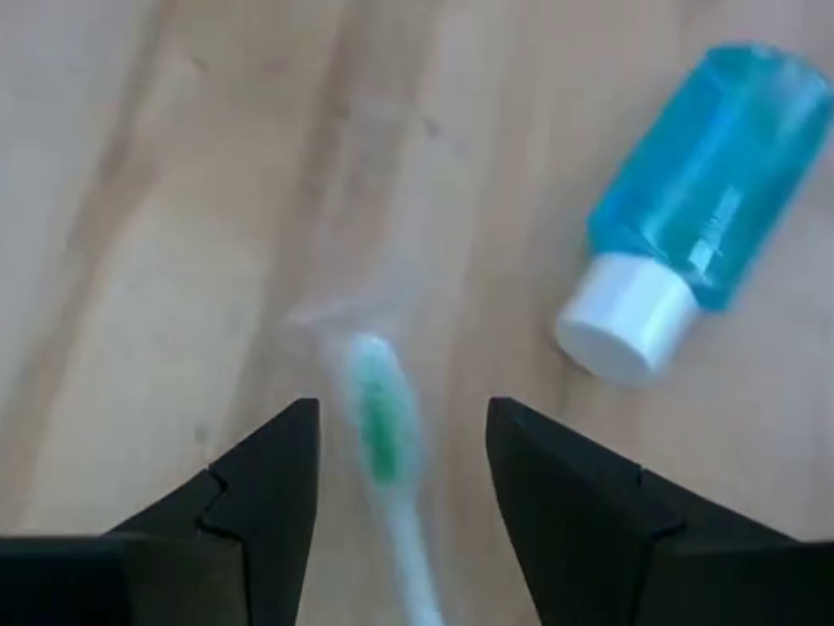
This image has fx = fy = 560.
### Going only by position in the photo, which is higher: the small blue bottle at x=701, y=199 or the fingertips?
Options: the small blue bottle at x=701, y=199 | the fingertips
the small blue bottle at x=701, y=199

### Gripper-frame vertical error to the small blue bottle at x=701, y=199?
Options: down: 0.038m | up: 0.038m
up: 0.038m

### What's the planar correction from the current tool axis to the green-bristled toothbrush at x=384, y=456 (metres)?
Left: 0.002m and down: 0.014m

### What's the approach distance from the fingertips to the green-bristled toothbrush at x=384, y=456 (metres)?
0.008m

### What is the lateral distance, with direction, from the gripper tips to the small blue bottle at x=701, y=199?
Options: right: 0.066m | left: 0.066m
right: 0.066m

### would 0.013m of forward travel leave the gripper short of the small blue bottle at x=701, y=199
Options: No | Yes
Yes

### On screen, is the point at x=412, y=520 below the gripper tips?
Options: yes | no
yes

